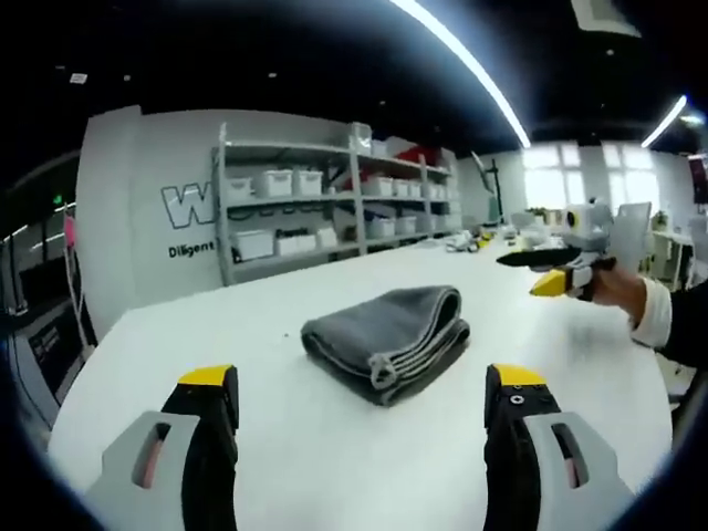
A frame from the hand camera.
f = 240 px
Which is the more distant of point [256, 240] and point [496, 332]?

point [256, 240]

Find the distance between point [172, 195] and the camera. Use m.

roughly 1.74 m

how far away is point [173, 256] from the camera in this shot
Use m.

roughly 1.82 m

Looking at this photo, would you say point [526, 199] is nearer to the camera than point [256, 159]? Reply YES or NO.

NO

Estimate how far from the lens point [364, 308] is. Use m.

roughly 0.32 m

Not the pixel distance, the real one: how far is point [526, 199] from point [256, 240], in m?

roughly 5.47 m

